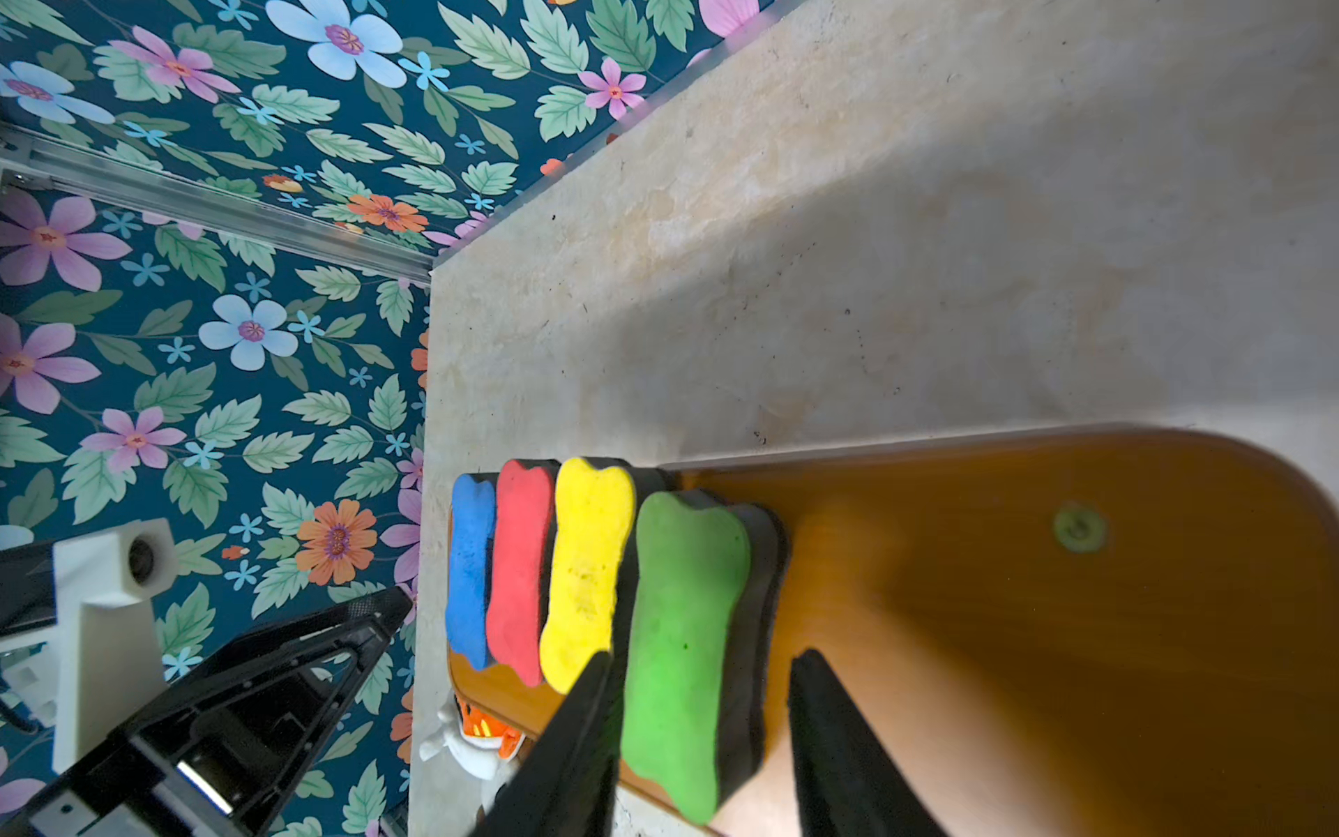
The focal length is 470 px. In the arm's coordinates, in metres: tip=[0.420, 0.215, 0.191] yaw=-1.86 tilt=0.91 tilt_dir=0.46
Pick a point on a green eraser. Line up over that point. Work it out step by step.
Green eraser: pixel (681, 579)
Spot straight below the gripper: (741, 652)
Gap right in the image ≈ -0.014 m
Gap up in the image ≈ 0.013 m
Image right, in the arm's axes = (cos(yaw), sin(yaw)) = (cos(-1.86), sin(-1.86)) = (-0.285, -0.958)
Image up, in the arm's axes = (-sin(yaw), cos(yaw)) = (0.958, -0.285)
Move = gap right · image right + gap up · image up = -0.014 · (-0.285, -0.958) + 0.013 · (0.958, -0.285) = (0.016, 0.010) m
New position = tip + move = (0.420, 0.215) + (0.016, 0.010) = (0.436, 0.225) m
Distance to move = √(0.016² + 0.010²) = 0.019 m
Lined up to begin with (within 0.02 m)? 0.019 < 0.02, so yes
